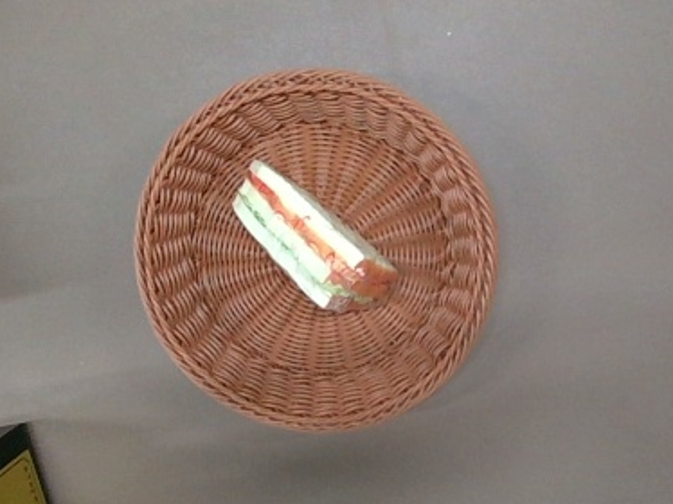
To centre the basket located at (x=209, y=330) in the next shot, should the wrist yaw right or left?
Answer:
Left.
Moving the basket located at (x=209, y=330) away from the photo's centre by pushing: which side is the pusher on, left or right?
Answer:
Right.
